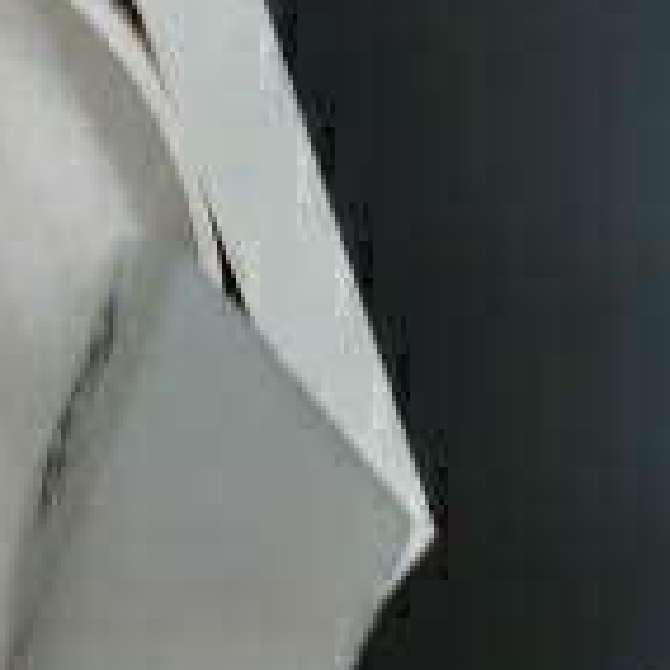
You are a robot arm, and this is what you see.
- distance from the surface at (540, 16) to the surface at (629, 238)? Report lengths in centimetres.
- Roughly 4.4 centimetres in a straight line.
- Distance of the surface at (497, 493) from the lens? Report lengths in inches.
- Approximately 8.2 inches.
